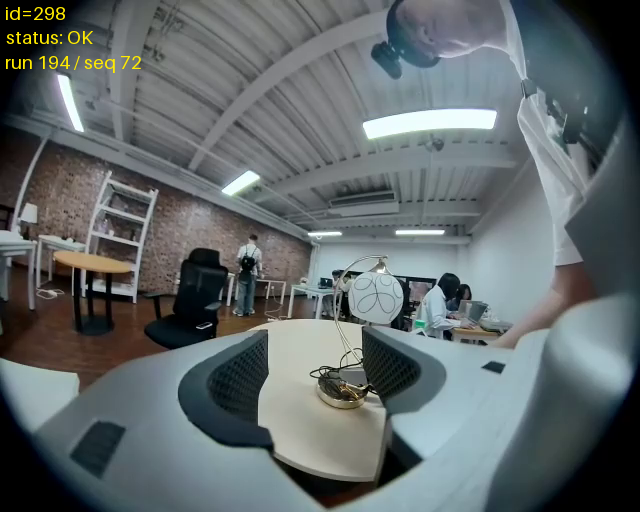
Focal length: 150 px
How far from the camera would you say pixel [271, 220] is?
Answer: The camera is 4.89 m from pixel [271, 220].
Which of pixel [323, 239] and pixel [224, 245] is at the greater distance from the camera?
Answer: Pixel [323, 239] is more distant.
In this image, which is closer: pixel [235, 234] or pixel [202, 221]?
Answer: Pixel [202, 221] sits closer.
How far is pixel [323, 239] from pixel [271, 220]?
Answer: Best guess: 2.17 m.
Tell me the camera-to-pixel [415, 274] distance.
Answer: It's 4.61 m away.
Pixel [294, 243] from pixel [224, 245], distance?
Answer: Roughly 2.88 m in a straight line.
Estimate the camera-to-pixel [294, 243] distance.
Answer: Close to 6.11 m.
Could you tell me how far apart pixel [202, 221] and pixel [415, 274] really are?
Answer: About 6.56 m, straight-line.
